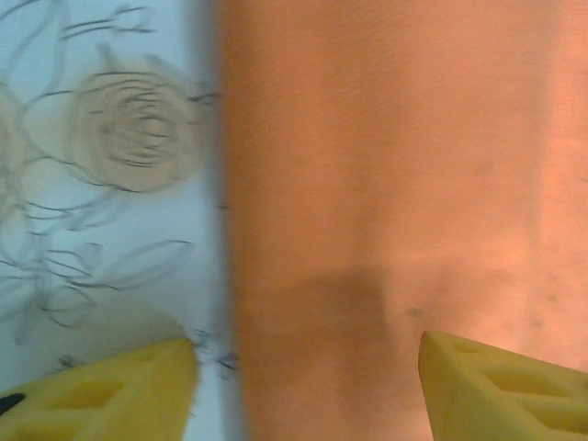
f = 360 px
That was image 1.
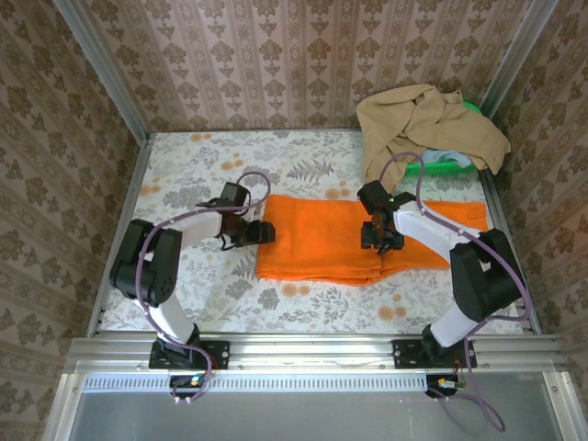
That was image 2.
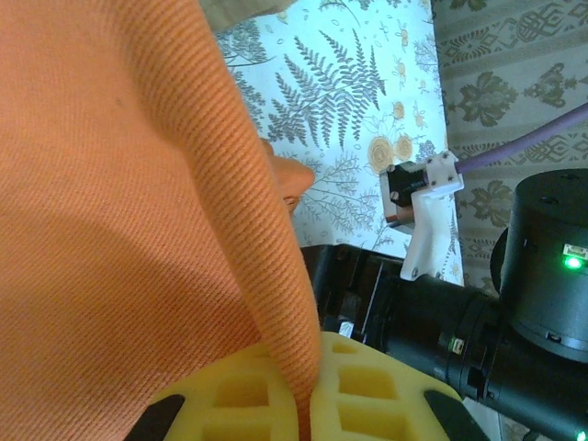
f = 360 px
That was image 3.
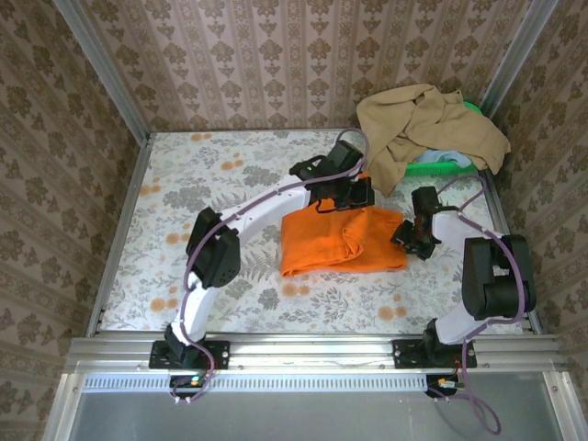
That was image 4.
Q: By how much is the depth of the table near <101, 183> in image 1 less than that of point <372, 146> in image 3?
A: 27.3 centimeters.
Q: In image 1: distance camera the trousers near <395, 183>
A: Roughly 10.5 centimeters.
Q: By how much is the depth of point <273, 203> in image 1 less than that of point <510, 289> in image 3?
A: 5.8 centimeters.
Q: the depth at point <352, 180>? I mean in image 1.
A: Roughly 10.0 centimeters.
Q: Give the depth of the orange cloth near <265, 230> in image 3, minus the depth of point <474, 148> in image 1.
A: -5.0 centimeters.
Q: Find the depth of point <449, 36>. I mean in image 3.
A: Roughly 46.2 centimeters.
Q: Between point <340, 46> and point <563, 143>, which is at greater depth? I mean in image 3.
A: Point <563, 143>.
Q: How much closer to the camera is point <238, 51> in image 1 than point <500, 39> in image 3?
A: 33.6 centimeters.
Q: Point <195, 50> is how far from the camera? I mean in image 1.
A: Roughly 8.0 centimeters.
